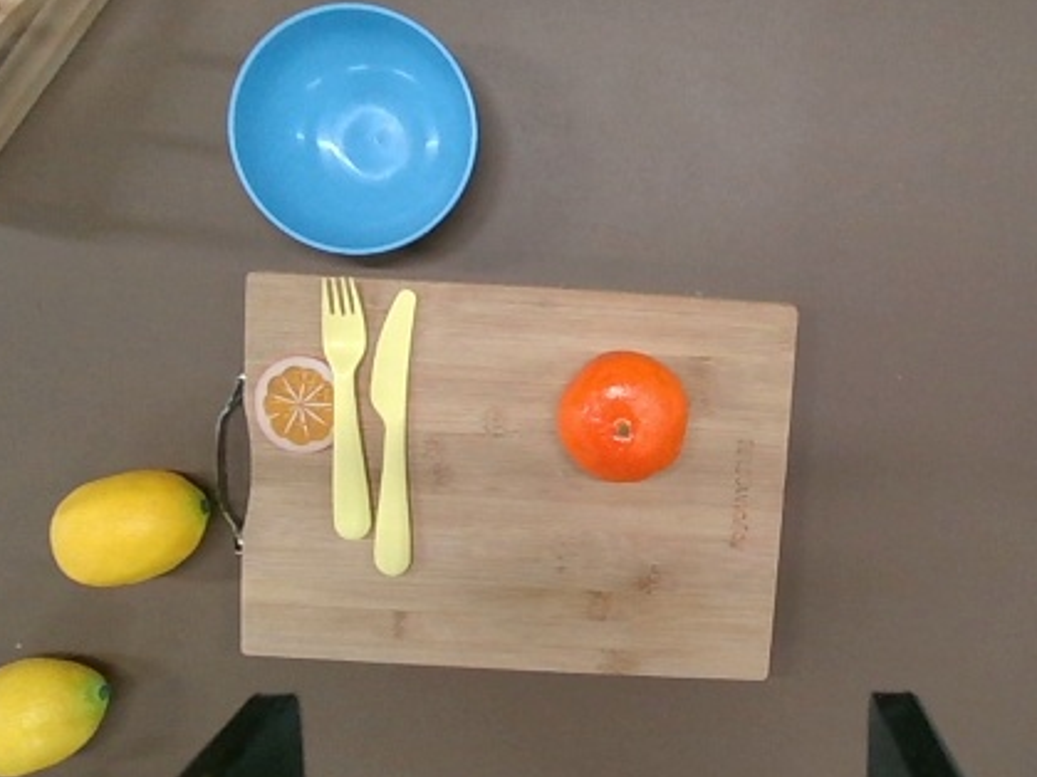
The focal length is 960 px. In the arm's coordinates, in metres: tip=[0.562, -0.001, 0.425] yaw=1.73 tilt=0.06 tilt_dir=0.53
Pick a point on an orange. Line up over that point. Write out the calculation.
Orange: at (627, 404)
Where the gripper would land: (617, 371)
Gap right in the picture ~ 0.005 m
Gap up in the picture ~ -0.017 m
Picture right, in the arm's axes = (cos(yaw), sin(yaw)) = (cos(1.73), sin(1.73)) = (-0.159, 0.987)
Picture up, in the arm's axes = (-sin(yaw), cos(yaw)) = (-0.987, -0.159)
Move = gap right * picture right + gap up * picture up = 0.005 * (-0.159, 0.987) + (-0.017) * (-0.987, -0.159) = (0.016, 0.008) m
New position = tip + move = (0.562, -0.001) + (0.016, 0.008) = (0.578, 0.007) m
Length of the move = sqrt(0.016**2 + 0.008**2) = 0.018 m
Lined up before moving (within 0.02 m)? 0.018 < 0.02, so yes
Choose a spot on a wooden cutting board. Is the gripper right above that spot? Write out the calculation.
Wooden cutting board: at (550, 570)
Where the gripper would land: (617, 371)
Gap right in the picture ~ -0.045 m
Gap up in the picture ~ -0.130 m
Picture right, in the arm's axes = (cos(yaw), sin(yaw)) = (cos(1.73), sin(1.73)) = (-0.159, 0.987)
Picture up, in the arm's axes = (-sin(yaw), cos(yaw)) = (-0.987, -0.159)
Move = gap right * picture right + gap up * picture up = -0.045 * (-0.159, 0.987) + (-0.130) * (-0.987, -0.159) = (0.135, -0.024) m
New position = tip + move = (0.562, -0.001) + (0.135, -0.024) = (0.697, -0.025) m
Length of the move = sqrt(0.135**2 + (-0.024)**2) = 0.137 m
Lined up (within 0.02 m)? 0.137 >= 0.02, so no
